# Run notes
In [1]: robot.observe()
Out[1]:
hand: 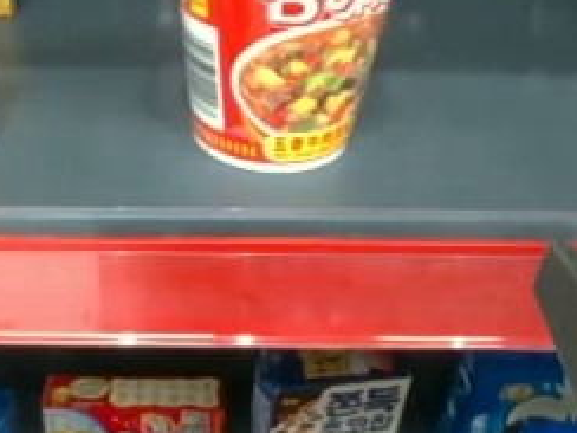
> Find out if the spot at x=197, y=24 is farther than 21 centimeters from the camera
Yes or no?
Yes
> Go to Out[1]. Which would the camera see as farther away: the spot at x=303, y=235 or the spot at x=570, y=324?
The spot at x=303, y=235
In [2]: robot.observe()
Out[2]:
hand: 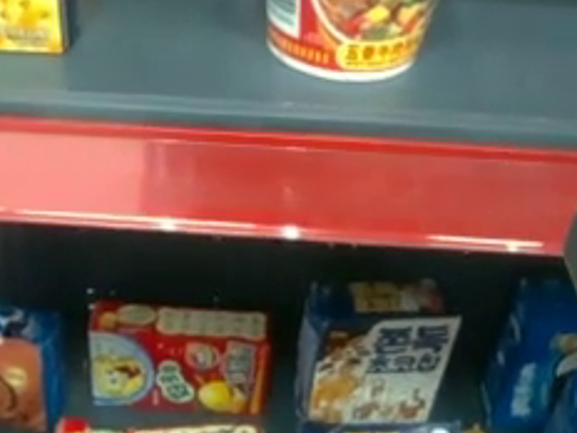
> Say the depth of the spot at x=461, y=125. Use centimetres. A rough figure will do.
33 centimeters
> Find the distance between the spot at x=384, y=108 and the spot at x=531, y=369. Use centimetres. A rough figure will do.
44 centimeters
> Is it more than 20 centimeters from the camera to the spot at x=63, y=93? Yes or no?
Yes
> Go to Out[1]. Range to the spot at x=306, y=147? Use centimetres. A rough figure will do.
31 centimeters
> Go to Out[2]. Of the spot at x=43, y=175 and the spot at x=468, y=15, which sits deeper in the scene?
The spot at x=468, y=15
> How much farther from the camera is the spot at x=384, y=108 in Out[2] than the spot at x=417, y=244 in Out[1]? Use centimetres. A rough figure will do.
4 centimeters
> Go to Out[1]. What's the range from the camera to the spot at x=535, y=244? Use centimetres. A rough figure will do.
30 centimeters
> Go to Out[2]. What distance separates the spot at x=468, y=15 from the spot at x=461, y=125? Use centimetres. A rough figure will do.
10 centimeters
